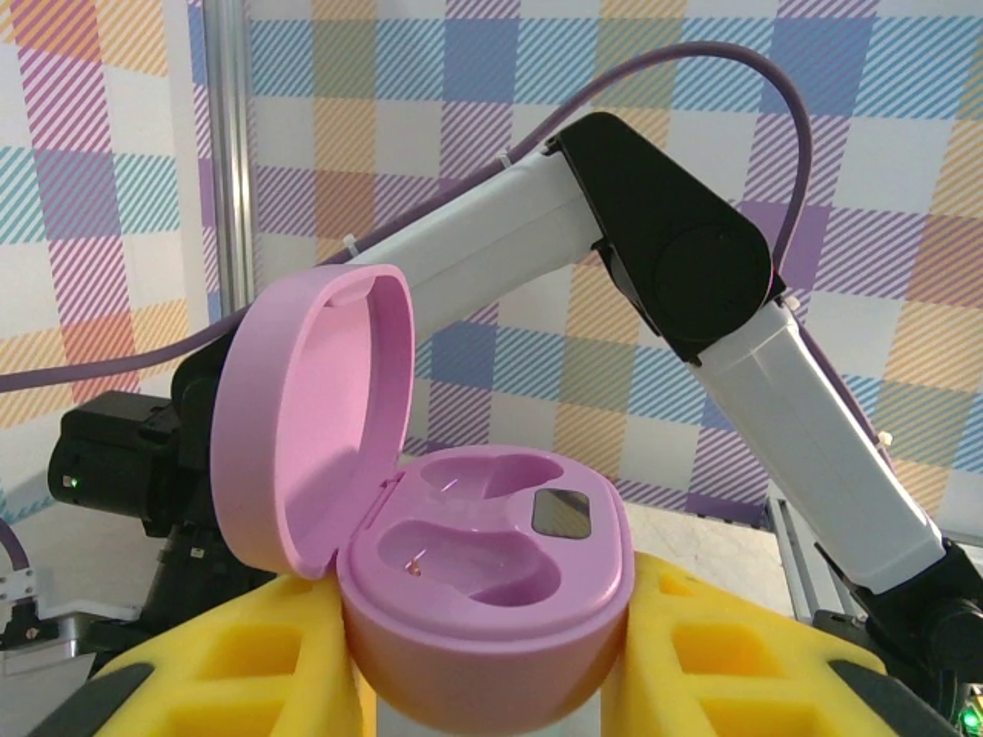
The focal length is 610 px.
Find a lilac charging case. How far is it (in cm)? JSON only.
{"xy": [483, 564], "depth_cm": 7.8}
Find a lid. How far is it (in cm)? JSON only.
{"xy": [312, 403], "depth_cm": 8.9}
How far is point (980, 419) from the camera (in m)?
0.63
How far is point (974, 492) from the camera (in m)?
0.65
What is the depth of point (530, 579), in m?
0.07
